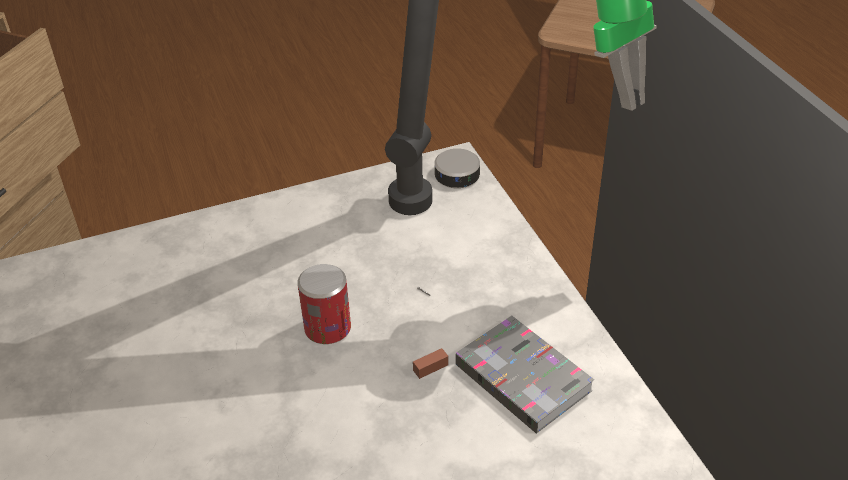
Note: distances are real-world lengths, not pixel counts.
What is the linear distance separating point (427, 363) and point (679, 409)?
0.835 m

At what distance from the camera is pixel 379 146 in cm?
312.4

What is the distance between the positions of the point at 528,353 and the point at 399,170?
0.429m

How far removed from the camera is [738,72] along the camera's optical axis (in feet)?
5.122

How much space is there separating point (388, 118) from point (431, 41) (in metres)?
1.736

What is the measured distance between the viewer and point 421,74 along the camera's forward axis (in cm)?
154.7

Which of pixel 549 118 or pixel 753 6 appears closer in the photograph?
pixel 549 118

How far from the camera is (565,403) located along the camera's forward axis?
1.392 m

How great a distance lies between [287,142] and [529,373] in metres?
1.900

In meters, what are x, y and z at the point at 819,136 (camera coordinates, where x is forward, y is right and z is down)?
(1.419, 0.581, -0.152)

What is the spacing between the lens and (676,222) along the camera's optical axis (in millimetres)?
1868

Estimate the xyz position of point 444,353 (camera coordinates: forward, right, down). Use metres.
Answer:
(1.460, 0.031, 0.172)

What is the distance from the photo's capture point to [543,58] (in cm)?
276.1

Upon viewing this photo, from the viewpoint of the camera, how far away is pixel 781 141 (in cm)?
150.4

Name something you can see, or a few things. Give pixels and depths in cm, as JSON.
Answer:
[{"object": "can", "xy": [457, 168], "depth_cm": 177.8}]

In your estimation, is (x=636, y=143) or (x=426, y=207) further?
(x=636, y=143)

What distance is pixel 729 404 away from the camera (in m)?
1.859
